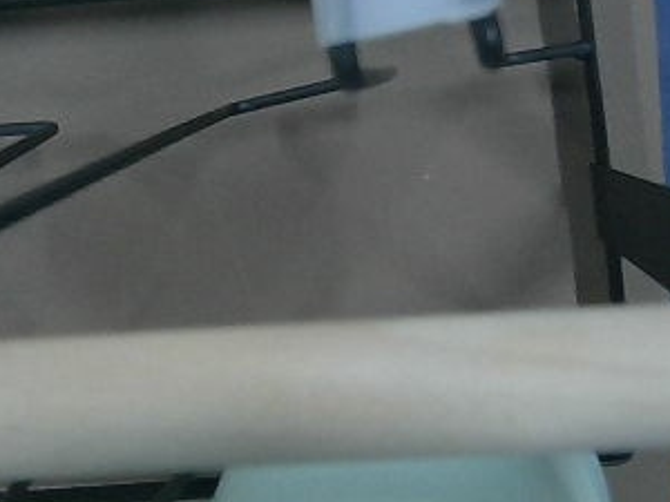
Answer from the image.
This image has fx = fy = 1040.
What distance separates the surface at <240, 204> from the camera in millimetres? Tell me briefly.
Around 276 millimeters.
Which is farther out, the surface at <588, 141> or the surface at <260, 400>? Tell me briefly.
The more distant is the surface at <588, 141>.
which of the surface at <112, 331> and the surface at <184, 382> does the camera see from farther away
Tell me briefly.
It would be the surface at <112, 331>.
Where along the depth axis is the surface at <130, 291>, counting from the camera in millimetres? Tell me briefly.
I'd estimate 281 millimeters.
